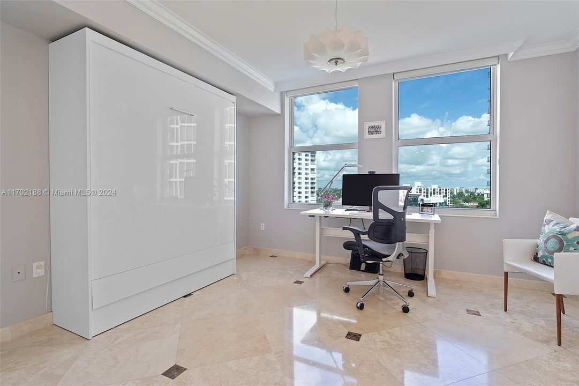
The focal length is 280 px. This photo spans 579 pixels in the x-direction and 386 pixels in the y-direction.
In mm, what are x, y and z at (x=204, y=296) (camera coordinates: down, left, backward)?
(1044, 853, -2826)

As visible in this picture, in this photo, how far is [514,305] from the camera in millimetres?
2617

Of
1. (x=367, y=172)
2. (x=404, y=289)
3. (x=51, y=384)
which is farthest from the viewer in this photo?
(x=367, y=172)

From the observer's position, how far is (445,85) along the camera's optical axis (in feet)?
11.7

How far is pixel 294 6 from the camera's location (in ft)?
7.96

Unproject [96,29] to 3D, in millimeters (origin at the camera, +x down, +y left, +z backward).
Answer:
(-1214, 1440, -2088)

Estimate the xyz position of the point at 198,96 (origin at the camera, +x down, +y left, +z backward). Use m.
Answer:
(-1.00, 0.94, -2.91)

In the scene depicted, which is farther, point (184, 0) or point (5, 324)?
point (184, 0)

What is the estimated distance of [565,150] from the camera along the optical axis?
2963 millimetres

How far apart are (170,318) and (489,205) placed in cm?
367

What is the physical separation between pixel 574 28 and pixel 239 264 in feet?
14.8

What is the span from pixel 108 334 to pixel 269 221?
2751 mm

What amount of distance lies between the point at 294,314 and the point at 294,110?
3.19m

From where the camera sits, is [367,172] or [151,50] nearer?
[151,50]

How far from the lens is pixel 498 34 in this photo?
2852mm

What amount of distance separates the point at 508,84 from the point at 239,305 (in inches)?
148

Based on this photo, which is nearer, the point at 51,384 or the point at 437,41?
the point at 51,384

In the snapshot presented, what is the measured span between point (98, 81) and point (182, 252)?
1610 millimetres

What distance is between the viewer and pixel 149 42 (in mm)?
2398

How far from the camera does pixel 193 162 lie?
2.83m

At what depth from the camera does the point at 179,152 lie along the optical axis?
2672mm

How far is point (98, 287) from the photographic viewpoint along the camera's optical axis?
6.74 ft

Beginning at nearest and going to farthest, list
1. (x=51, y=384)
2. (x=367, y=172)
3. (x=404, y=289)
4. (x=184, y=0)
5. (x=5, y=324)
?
(x=51, y=384), (x=5, y=324), (x=184, y=0), (x=404, y=289), (x=367, y=172)
